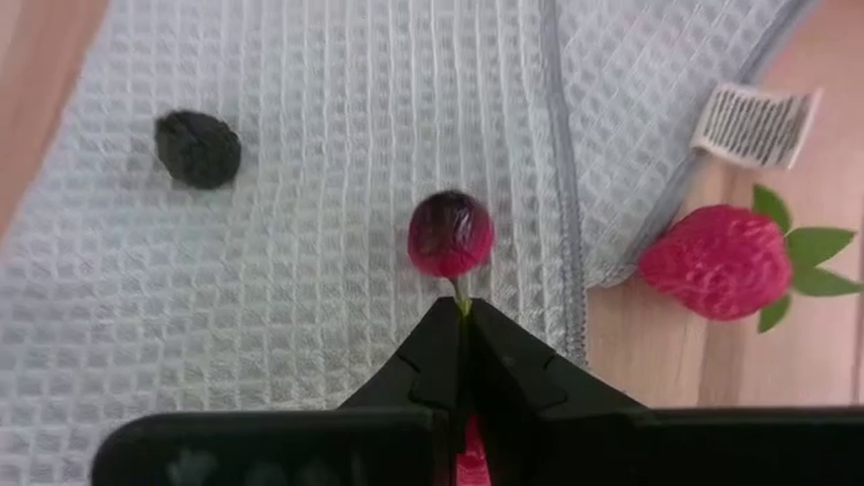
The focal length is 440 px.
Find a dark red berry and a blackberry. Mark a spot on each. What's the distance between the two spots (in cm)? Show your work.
Dark red berry: at (450, 231), depth ~ 10.9 cm
Blackberry: at (197, 150), depth ~ 12.5 cm
Difference across the image ~ 7.5 cm
Depth difference = 12.5 - 10.9 = 1.6 cm
Straight-line distance = sqrt(difference across the image**2 + depth difference**2) = sqrt(7.5**2 + 1.6**2) = 7.7 cm
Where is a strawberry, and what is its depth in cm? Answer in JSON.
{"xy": [722, 261], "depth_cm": 10.9}
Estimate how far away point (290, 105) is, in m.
0.141
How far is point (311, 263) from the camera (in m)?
0.127
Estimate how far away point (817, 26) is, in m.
0.146
